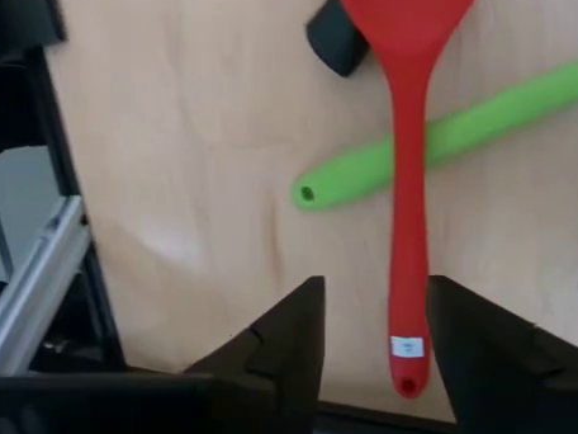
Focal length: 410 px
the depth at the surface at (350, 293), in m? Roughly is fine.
approx. 0.18 m
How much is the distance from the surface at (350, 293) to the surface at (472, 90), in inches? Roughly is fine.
approx. 4 in
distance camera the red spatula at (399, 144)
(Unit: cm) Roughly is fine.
approx. 13 cm
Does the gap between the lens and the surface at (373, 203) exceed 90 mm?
yes
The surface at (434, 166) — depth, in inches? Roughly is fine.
approx. 6 in
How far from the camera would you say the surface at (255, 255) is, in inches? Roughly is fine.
approx. 8 in
